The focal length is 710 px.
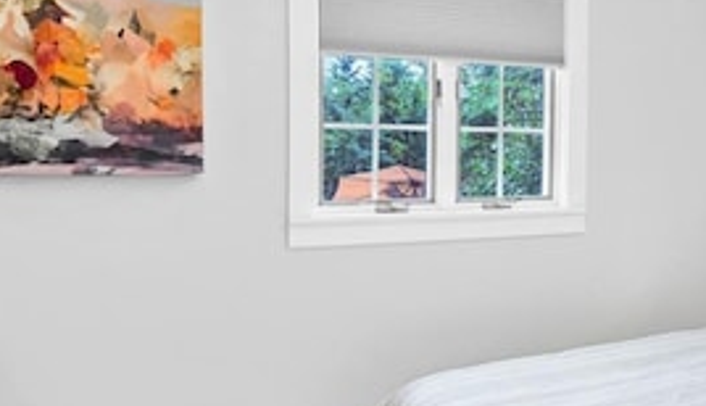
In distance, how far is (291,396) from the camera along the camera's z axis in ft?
8.98

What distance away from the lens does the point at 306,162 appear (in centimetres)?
268

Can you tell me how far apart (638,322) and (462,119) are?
129cm

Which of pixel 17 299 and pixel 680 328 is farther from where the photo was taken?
pixel 680 328

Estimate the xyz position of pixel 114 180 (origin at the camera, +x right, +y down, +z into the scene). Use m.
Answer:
(-0.78, -0.08, 2.46)

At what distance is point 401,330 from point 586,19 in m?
1.57

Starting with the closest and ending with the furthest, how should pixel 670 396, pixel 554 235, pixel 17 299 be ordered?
1. pixel 670 396
2. pixel 17 299
3. pixel 554 235

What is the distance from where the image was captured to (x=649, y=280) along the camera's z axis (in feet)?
10.7

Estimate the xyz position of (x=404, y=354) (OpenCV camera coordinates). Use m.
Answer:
(0.22, 0.59, 2.87)

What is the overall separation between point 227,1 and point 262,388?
140 cm

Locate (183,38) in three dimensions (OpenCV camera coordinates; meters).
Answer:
(-0.57, -0.57, 2.46)

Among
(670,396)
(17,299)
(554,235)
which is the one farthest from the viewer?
(554,235)

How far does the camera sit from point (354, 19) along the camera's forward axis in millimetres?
2731

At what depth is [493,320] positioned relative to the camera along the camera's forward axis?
3.00 metres

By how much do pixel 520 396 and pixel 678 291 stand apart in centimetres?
169

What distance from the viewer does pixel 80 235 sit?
245 cm

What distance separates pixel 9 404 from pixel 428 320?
58.1 inches

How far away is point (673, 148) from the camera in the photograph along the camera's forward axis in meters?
3.27

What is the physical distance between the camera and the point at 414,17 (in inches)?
111

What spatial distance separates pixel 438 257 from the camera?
2893 millimetres

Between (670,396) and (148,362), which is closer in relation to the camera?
(670,396)

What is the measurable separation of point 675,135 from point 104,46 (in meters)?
2.52

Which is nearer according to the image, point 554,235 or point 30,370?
point 30,370
